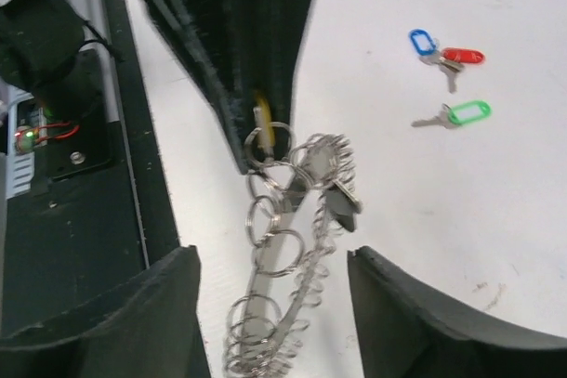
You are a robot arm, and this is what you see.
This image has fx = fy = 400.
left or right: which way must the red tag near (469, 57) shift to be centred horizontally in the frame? left
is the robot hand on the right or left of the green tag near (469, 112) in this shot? left
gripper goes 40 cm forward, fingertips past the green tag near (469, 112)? yes
